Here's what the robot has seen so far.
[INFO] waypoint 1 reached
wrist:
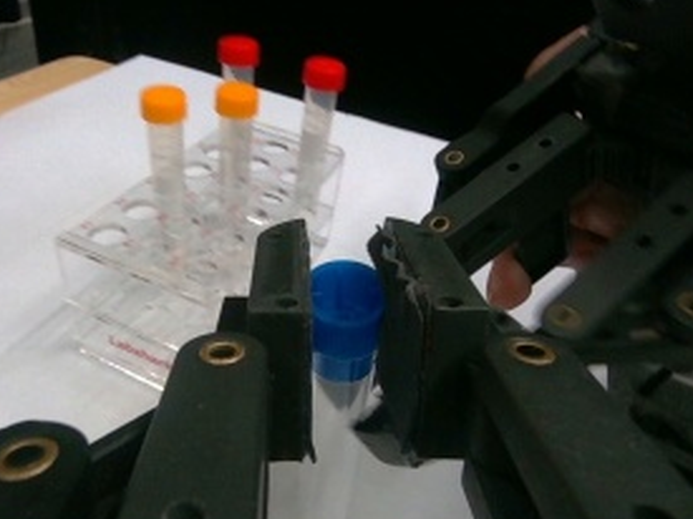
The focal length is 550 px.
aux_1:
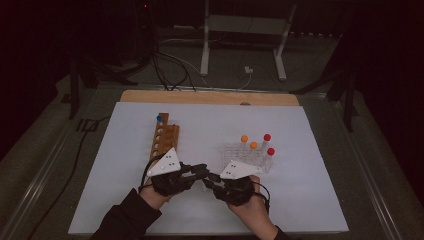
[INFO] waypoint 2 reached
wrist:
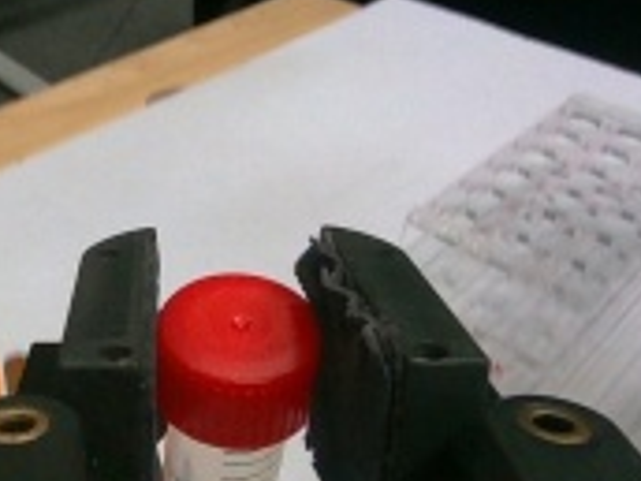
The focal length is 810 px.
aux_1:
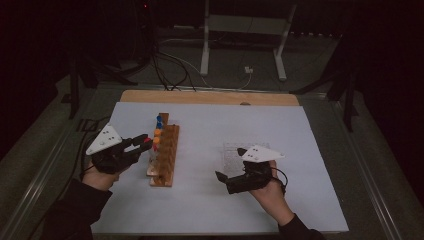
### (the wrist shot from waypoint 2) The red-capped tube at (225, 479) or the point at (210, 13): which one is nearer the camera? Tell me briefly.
The red-capped tube at (225, 479), by the look of it.

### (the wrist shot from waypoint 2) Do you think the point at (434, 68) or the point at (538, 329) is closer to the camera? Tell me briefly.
The point at (538, 329), I think.

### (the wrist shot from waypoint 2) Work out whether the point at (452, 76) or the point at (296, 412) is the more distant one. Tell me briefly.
I think the point at (452, 76).

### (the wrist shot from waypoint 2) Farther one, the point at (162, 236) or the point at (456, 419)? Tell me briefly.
The point at (162, 236) lies farther out.

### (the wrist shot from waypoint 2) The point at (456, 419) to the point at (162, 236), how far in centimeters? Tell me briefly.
37.3 centimeters or so.

